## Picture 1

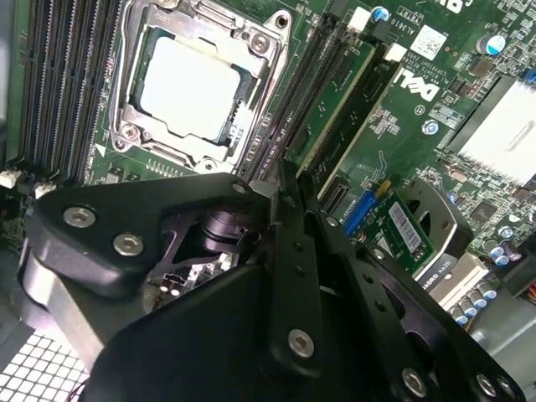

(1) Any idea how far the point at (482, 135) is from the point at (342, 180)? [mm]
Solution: It's about 73 mm.
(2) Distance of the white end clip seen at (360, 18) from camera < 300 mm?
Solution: yes
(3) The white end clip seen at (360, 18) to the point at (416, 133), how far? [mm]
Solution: roughly 70 mm
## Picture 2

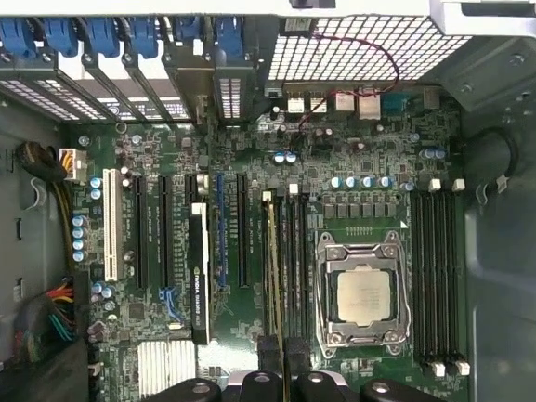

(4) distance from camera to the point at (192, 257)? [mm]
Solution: The depth is 227 mm.
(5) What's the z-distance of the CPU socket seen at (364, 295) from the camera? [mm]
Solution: The CPU socket seen at (364, 295) sits about 296 mm away.
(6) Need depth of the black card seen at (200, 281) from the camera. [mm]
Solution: About 226 mm from the camera.
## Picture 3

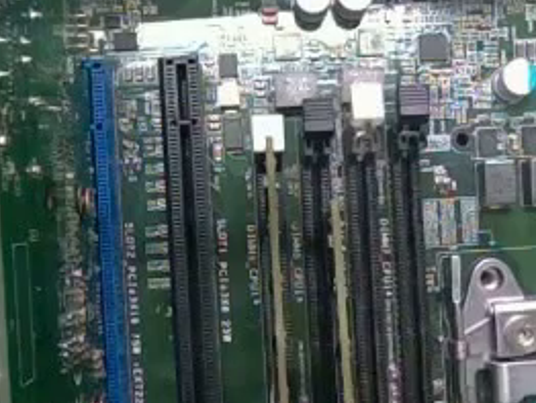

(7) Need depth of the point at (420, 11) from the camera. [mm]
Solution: 187 mm.
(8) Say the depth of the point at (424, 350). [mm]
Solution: It's about 182 mm away.
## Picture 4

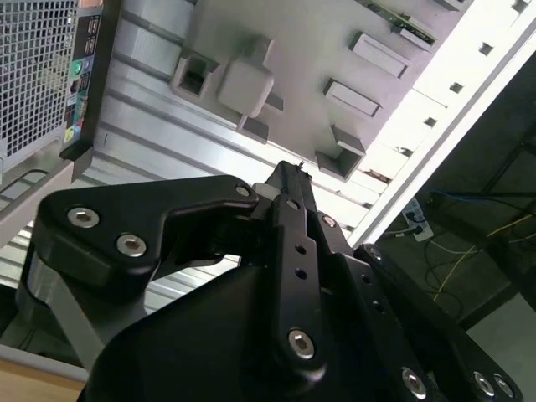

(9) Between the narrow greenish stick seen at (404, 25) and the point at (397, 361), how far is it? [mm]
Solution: Roughly 296 mm.
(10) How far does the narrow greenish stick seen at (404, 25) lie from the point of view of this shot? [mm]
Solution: Roughly 283 mm.
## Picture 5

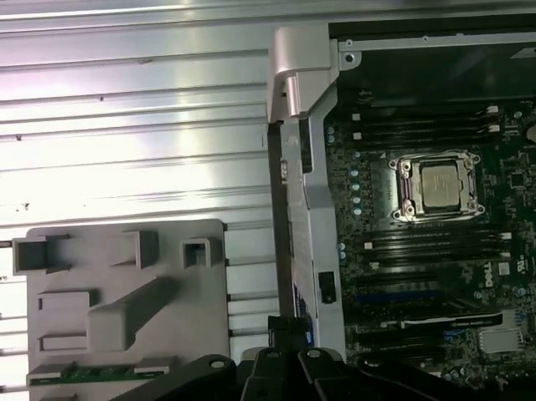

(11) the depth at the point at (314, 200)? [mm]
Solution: 211 mm.
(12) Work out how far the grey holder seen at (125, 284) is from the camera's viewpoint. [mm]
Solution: It's 361 mm away.
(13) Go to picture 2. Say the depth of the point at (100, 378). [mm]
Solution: 285 mm, roughly.
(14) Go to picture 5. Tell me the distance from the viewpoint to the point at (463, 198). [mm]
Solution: I'd say 356 mm.
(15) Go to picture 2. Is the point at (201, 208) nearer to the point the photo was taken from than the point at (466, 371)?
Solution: yes
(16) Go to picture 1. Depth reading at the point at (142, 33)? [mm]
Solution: 155 mm or so.
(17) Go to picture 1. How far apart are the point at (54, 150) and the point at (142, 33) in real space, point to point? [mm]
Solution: Approximately 91 mm.
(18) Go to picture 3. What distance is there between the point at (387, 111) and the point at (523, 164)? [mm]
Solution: Close to 34 mm.
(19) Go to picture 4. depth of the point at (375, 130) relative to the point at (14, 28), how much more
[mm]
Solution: About 150 mm further away.
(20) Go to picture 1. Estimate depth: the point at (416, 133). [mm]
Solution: Looks like 177 mm.
